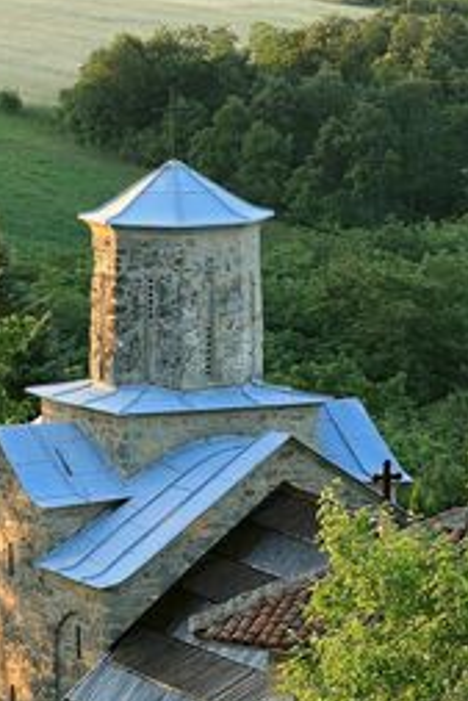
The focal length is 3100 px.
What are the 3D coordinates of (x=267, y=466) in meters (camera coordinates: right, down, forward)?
(0.40, 1.41, 37.54)

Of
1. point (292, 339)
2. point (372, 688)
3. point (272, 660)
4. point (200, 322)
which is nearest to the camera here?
point (372, 688)

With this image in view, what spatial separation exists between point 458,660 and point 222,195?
12844 millimetres

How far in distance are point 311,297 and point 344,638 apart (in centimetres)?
4661

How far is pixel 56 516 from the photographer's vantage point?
126 ft

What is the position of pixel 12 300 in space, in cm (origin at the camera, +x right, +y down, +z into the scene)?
(-487, -109, 6831)

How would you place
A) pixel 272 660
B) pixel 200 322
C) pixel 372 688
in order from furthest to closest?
pixel 200 322 → pixel 272 660 → pixel 372 688

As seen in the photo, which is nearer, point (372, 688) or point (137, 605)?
point (372, 688)

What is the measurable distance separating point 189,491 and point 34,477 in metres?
2.10

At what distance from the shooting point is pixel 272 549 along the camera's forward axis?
36743 millimetres

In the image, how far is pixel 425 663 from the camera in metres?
27.8

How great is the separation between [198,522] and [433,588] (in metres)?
9.38

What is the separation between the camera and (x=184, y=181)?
39768 millimetres

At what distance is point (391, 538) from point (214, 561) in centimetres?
858

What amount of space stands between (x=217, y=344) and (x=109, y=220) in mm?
2078

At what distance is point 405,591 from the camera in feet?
92.8

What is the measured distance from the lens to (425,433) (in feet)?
201

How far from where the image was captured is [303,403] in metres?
39.5

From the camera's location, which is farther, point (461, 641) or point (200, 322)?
point (200, 322)

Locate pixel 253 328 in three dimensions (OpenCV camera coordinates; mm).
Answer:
(247, -281, 39588)

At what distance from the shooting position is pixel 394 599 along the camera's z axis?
1114 inches

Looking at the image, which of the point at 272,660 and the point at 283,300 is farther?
the point at 283,300

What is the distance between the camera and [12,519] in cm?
3916
